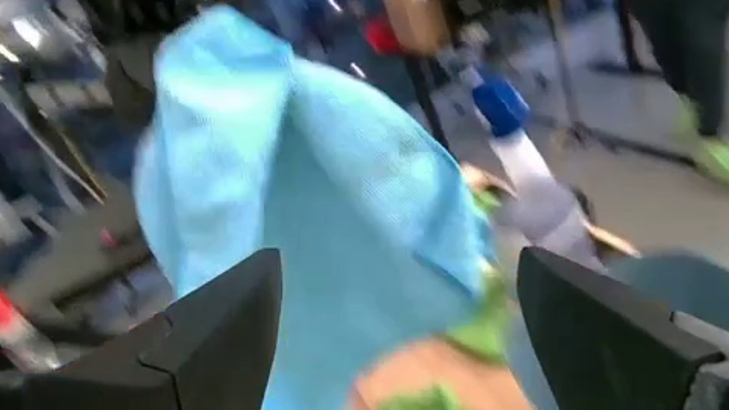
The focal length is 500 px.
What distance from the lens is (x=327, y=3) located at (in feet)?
11.237

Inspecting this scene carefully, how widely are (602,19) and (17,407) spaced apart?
14.971 feet

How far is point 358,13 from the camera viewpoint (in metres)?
3.487

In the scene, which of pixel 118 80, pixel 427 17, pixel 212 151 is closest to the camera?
pixel 212 151

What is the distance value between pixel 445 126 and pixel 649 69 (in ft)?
4.387

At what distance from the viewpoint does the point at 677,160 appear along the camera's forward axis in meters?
2.230

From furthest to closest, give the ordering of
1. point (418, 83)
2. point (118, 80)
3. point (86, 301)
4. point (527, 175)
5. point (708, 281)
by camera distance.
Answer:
point (418, 83), point (86, 301), point (527, 175), point (708, 281), point (118, 80)

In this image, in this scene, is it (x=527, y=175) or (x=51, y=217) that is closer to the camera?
(x=527, y=175)

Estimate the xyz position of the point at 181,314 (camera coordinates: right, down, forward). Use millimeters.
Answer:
(-27, 16, 74)

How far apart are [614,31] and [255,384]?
14.287 feet

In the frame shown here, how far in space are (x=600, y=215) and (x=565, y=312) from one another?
2243mm

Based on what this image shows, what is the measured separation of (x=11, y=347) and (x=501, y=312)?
1.830 feet

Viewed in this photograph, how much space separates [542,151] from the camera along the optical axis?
2.774 metres

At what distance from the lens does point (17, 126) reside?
3.266m

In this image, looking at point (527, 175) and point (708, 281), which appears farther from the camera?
point (527, 175)

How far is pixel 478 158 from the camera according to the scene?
2.979 metres

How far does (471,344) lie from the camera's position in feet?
1.891

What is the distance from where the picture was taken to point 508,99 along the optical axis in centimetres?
49.1

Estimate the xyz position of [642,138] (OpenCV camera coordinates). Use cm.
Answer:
(139.4, -33.2, 248.4)

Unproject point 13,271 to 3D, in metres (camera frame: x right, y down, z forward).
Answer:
(-2.014, 0.377, 2.825)

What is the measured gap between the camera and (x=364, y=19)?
3.504m

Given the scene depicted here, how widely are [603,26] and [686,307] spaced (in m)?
4.043

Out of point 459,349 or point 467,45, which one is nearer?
point 459,349
